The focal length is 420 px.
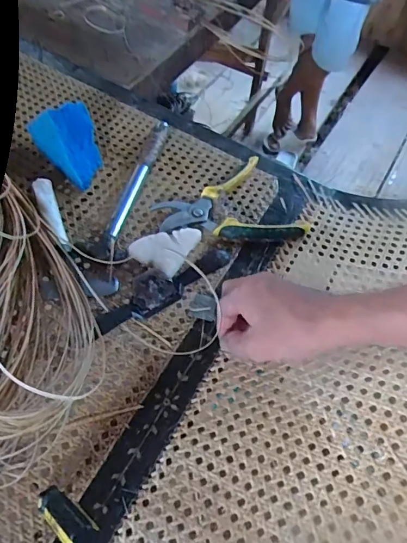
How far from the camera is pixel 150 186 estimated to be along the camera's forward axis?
21.96 inches

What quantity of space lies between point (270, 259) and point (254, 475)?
0.25m

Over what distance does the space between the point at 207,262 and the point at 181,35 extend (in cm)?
65.4

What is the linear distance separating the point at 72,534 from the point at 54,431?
0.11m

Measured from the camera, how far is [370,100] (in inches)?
73.98

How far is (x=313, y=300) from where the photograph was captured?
0.37 metres

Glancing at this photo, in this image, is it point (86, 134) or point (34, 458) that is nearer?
point (34, 458)

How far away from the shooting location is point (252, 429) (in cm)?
38.4

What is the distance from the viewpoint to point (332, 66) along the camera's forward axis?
129.8 cm

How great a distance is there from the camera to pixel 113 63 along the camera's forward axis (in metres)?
0.82

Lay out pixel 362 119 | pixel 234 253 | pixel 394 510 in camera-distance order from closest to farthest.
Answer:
pixel 394 510 → pixel 234 253 → pixel 362 119

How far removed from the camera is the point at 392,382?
0.38m

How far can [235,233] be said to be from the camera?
0.52 m

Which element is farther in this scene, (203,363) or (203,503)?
(203,363)

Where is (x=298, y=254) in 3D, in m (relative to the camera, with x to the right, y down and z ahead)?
(0.118, -0.021, 0.520)

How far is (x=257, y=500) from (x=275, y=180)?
1.333 feet

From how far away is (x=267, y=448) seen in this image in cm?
36.9

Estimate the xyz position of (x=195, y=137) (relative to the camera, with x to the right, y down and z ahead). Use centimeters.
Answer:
(-1.2, -19.5, 61.2)

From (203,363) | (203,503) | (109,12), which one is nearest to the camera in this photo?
(203,503)

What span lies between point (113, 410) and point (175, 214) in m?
0.24

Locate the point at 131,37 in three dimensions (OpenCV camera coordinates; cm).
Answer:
(-15.1, -49.4, 89.0)

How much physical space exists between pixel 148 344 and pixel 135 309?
0.04 meters

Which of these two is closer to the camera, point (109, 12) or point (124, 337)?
point (124, 337)
